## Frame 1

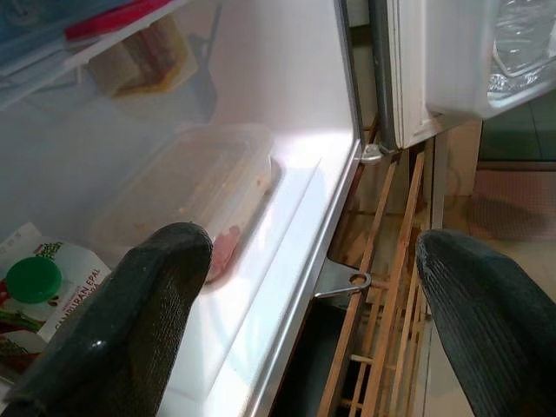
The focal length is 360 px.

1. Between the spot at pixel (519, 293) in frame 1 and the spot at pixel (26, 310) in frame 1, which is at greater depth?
the spot at pixel (26, 310) in frame 1
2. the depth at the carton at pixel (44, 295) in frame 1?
227 mm
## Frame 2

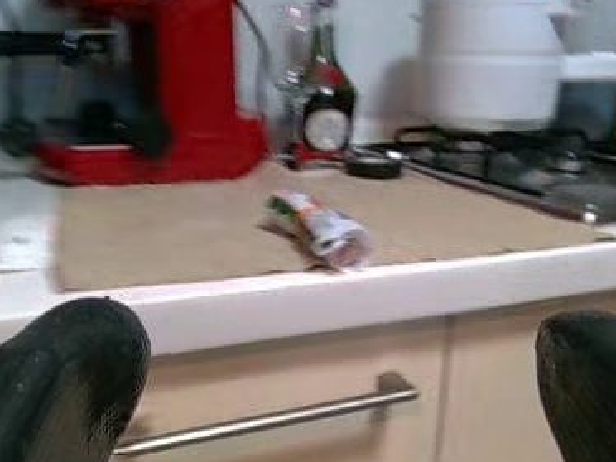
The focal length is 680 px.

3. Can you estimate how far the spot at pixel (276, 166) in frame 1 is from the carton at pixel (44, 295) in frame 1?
241 mm
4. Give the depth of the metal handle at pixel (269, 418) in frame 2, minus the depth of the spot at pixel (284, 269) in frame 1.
135 mm
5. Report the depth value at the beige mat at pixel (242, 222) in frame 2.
553 mm
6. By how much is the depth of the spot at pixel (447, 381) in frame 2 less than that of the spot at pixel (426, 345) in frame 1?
352 mm
